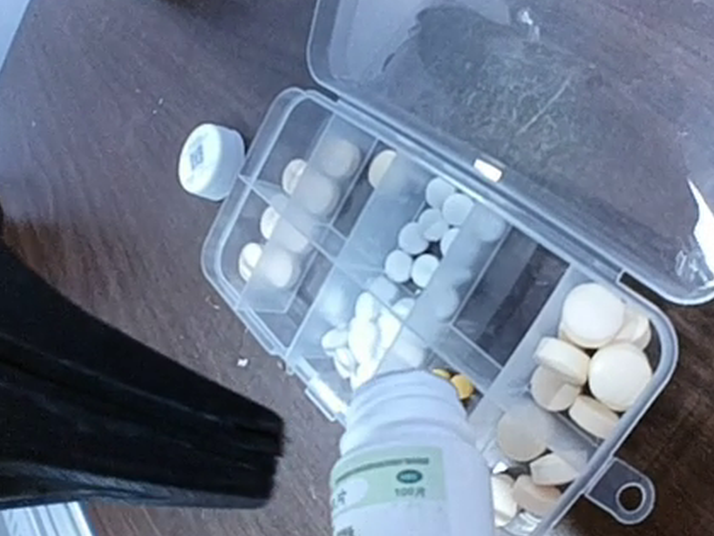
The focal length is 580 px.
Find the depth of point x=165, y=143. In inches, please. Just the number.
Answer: 9.4
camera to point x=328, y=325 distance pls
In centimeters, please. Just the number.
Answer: 16.3
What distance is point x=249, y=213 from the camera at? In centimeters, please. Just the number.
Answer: 19.1
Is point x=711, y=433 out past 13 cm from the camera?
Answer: no
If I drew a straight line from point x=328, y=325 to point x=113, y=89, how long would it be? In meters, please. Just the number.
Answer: 0.209
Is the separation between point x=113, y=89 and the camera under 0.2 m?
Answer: no
